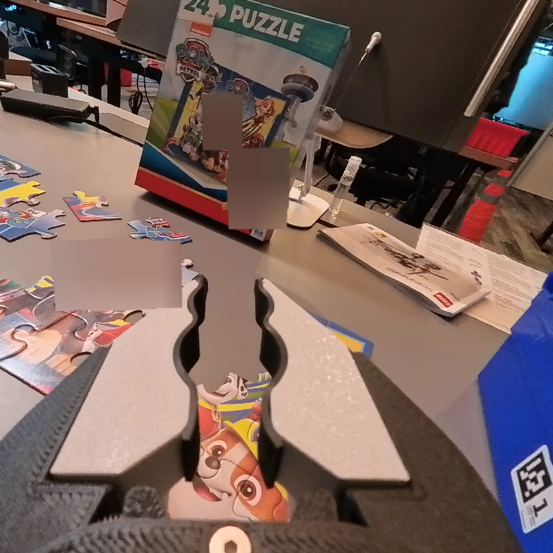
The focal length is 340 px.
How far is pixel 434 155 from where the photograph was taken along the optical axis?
5.693ft

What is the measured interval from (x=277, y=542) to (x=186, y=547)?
1.3 centimetres

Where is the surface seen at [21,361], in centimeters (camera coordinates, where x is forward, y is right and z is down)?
(18.5, -15.5, 5.2)

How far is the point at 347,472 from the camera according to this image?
6.3 centimetres

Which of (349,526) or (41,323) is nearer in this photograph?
(349,526)

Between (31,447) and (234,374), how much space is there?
179 millimetres

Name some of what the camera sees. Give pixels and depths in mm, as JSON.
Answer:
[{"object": "orange pup", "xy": [230, 456], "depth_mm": 180}, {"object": "folded paper booklet", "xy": [408, 270], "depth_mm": 465}]

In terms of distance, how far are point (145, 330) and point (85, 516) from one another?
52 mm

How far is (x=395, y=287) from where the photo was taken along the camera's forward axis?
1.414 ft

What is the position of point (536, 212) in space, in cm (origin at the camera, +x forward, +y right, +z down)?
(543.7, 354.5, -81.3)

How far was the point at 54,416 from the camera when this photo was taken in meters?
0.066

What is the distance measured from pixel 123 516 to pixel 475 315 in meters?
0.454

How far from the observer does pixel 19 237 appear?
11.17 inches

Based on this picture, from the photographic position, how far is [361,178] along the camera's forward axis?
2156 mm

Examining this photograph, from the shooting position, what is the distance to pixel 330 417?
7.4 centimetres

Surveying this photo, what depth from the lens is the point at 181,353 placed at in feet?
0.300
